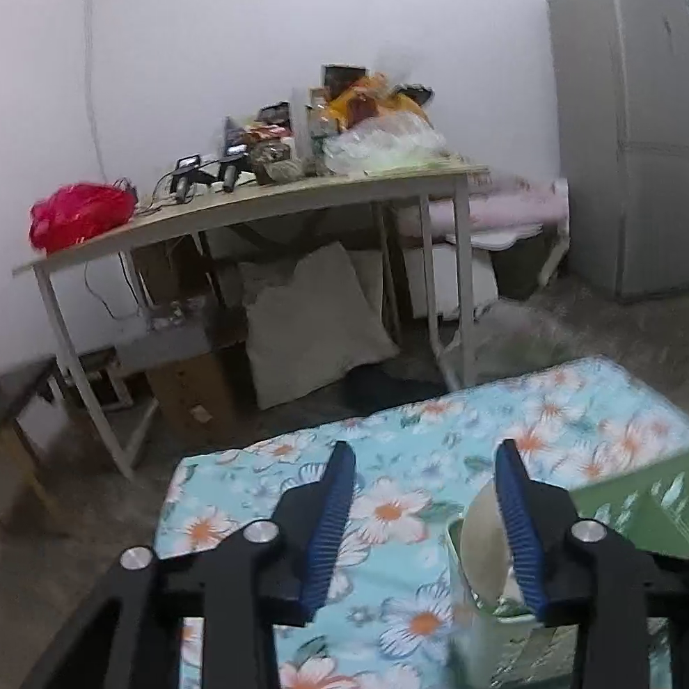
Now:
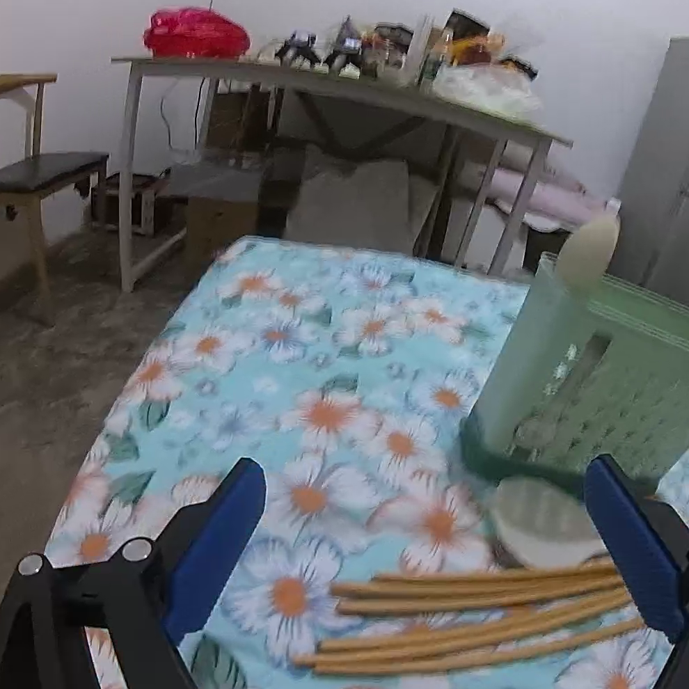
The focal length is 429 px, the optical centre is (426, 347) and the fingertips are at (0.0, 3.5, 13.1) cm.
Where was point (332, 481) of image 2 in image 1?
out of view
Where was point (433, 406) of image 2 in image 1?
[410, 642]
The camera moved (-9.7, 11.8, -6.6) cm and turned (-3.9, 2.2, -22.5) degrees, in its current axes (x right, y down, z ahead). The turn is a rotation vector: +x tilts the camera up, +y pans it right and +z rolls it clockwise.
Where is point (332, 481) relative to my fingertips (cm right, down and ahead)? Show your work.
In image 1: out of view, so can't triangulate
Depth by eye ~ 22.3 cm
Right of the camera ~ -5.2 cm
Down from the camera ~ 7.3 cm
Offset = (right, down, depth) - fingertips = (-5.2, 7.3, 22.3) - (0.0, 3.5, 13.1) = (-5.2, 3.8, 9.2) cm
Between the fingers? no
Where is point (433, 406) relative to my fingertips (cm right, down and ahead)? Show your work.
In image 1: (410, 642)
Lens distortion: too large to triangulate
Depth by eye ~ 31.2 cm
Right of the camera = (x - centre x) * depth / focal length = (433 - 426) * 31.2 / 429 = 0.5 cm
Down from the camera = (y - centre y) * depth / focal length = (406 - 347) * 31.2 / 429 = 4.3 cm
Offset = (right, down, depth) - fingertips = (0.5, 4.3, 31.2) - (0.0, 3.5, 13.1) = (0.5, 0.8, 18.1) cm
Between the fingers? no
